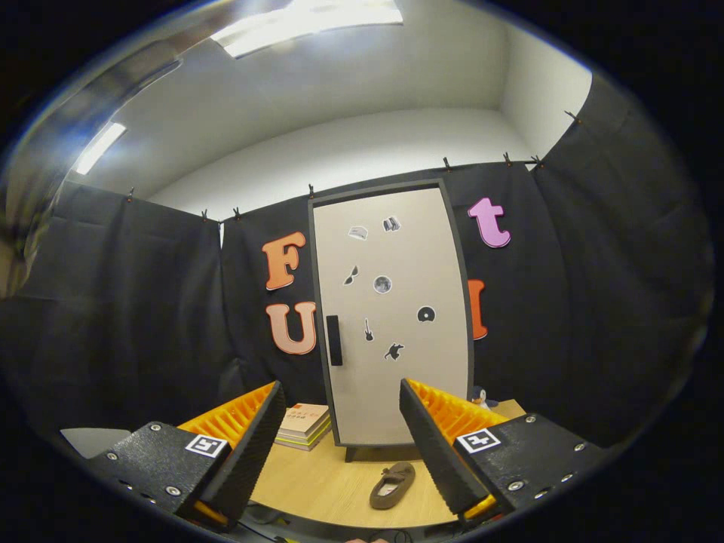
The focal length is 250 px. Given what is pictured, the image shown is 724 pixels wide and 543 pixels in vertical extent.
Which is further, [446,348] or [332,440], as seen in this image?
[332,440]

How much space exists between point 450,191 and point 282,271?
0.965 m

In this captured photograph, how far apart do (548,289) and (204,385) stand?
172.3 cm

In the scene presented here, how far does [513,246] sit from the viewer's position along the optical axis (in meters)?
0.975

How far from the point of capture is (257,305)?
1.233 m

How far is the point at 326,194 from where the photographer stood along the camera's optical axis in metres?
1.248

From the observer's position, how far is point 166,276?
0.930m

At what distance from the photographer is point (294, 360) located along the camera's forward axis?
1141 millimetres

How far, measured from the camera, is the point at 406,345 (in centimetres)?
54.7

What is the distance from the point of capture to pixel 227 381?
3.398 feet

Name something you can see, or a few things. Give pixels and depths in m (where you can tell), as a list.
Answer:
- wooden bench [332, 486]
- brown shoe [393, 486]
- shut shoe cabinet door [393, 316]: 0.565 m

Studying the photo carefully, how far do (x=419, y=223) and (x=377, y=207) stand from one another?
0.118 metres

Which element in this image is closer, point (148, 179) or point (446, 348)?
point (446, 348)

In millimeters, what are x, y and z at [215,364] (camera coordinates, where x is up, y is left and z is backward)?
(-547, 745, -1020)

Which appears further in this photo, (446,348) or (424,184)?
(424,184)

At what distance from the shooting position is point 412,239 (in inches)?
23.13

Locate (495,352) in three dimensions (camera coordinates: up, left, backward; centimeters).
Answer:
(-39.2, -59.3, -91.0)

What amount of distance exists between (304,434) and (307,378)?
1.572 ft
